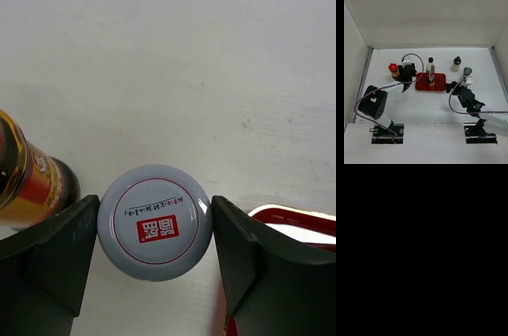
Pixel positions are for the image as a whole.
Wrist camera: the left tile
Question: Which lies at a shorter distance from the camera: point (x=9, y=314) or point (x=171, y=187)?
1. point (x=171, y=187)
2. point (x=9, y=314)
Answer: 2.

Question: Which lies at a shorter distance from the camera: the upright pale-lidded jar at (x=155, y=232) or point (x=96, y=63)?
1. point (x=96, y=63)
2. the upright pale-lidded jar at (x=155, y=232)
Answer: 2.

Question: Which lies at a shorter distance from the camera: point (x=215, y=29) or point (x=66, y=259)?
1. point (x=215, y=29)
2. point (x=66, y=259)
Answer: 2.

